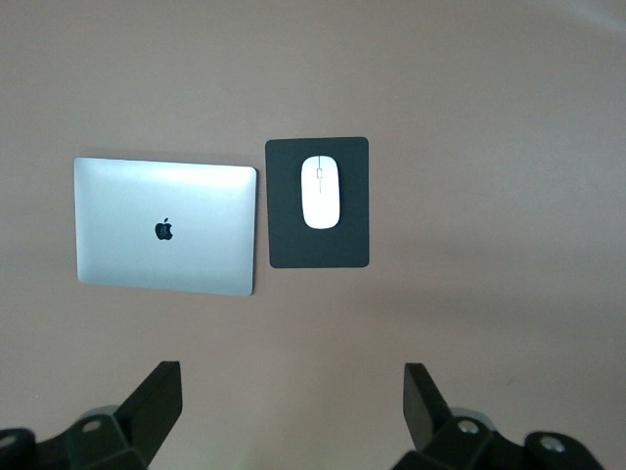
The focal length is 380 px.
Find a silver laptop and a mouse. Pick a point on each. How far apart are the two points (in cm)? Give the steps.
Silver laptop: pixel (161, 225), depth ≈ 62.3 cm
Mouse: pixel (320, 171), depth ≈ 58.3 cm
Gap across the image ≈ 27.3 cm
Depth gap = 62.3 - 58.3 = 4.0 cm
Straight-line distance = √(gap across the image² + depth gap²) = √(27.3² + 4.0²) = 27.6 cm
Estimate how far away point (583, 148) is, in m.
0.579
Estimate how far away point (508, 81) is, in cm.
57.2
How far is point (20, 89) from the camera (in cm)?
61.1
